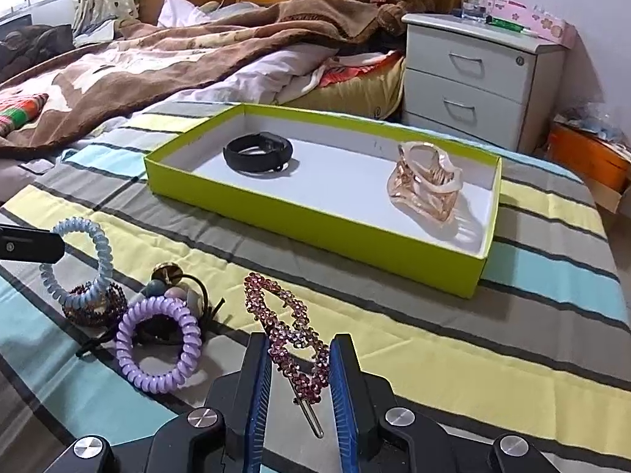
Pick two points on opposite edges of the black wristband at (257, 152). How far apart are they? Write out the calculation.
True span ≈ 6.3 cm
Endpoints: (224, 155), (292, 149)
Span in the image = √((292 − 224)² + (155 − 149)²) = 68 px
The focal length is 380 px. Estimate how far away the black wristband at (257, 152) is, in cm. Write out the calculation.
Distance = focal length × true span ÷ span in the image = 380 × 6.3 ÷ 68 = 35.2 cm
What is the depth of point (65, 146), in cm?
58.7
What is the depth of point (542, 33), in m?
0.823
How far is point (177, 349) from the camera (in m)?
0.196
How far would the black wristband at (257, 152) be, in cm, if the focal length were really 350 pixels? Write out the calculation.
Distance = focal length × true span ÷ span in the image = 350 × 6.3 ÷ 68 = 32.4 cm
